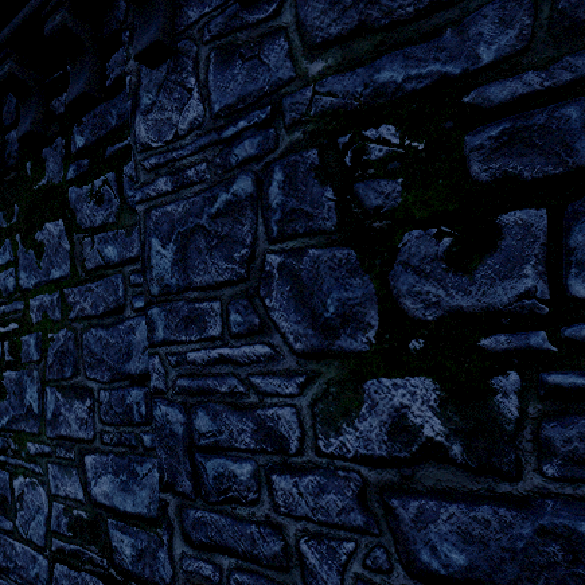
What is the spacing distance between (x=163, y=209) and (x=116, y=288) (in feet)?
3.02

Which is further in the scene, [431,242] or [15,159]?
[15,159]

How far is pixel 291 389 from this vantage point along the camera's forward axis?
291 centimetres

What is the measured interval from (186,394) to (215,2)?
3050 millimetres

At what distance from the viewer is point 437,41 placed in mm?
2518

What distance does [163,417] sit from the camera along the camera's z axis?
3.54 meters

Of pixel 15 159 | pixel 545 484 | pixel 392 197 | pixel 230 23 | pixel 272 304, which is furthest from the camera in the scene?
pixel 15 159

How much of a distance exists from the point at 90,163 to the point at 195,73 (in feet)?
4.86

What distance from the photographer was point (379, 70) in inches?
105

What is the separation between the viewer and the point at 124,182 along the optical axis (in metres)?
3.86

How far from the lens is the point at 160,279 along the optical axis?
11.8 feet

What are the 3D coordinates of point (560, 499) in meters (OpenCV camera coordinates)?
(1.26, 0.99, 2.16)

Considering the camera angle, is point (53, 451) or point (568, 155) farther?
point (53, 451)

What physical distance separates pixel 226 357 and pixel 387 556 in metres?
1.65

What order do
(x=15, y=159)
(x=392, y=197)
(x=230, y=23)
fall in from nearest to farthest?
(x=392, y=197), (x=230, y=23), (x=15, y=159)

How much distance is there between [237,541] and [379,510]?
3.96 ft

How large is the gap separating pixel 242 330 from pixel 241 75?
185cm

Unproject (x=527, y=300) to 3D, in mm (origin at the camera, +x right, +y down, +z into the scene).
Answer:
(1139, 48, 2257)

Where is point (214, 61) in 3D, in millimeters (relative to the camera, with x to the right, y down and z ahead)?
(-613, -1756, 3334)

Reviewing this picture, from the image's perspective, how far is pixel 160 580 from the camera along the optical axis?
11.5 feet

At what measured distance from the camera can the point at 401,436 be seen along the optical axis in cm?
254

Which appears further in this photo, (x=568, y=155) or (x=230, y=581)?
(x=230, y=581)

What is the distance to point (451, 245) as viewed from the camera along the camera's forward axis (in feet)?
8.01
